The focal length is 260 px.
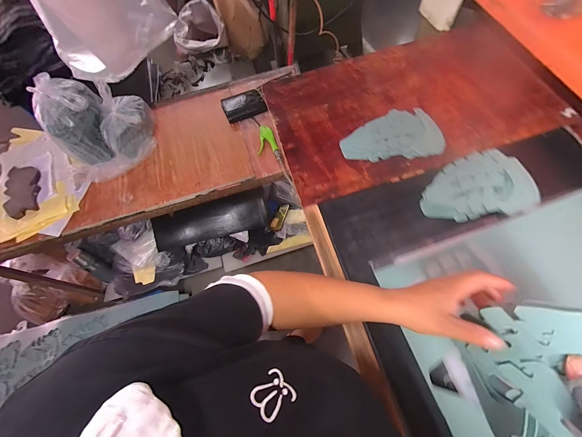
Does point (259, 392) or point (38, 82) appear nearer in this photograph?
point (259, 392)

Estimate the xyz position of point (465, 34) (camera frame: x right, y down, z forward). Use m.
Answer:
(0.484, -0.510, 0.727)

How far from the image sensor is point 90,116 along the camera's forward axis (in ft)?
2.826

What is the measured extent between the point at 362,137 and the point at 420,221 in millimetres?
233

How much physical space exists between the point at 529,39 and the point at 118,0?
0.932m

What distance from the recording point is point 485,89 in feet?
2.185

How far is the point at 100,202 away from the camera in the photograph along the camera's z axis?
0.891 m

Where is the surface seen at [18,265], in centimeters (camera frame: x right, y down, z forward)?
(-139.4, 24.0, 133.8)

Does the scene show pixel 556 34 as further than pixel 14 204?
No

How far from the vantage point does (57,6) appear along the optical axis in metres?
0.533

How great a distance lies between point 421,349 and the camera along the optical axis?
0.418 meters

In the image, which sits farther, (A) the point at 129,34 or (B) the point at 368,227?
(A) the point at 129,34

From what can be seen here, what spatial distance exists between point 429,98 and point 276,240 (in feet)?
2.909

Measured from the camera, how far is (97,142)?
0.887 m

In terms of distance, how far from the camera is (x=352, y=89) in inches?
28.02

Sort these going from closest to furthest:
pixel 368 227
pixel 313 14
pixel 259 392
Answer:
pixel 259 392, pixel 368 227, pixel 313 14

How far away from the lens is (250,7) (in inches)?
73.23

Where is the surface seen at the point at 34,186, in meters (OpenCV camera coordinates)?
(-0.860, -0.108, 0.877)

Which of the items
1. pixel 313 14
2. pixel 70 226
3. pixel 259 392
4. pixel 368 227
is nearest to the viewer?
pixel 259 392

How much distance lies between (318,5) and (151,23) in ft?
3.955

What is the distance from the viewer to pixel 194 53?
180.8 centimetres

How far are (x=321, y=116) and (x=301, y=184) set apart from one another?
0.683 ft

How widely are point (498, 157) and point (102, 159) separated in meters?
1.175
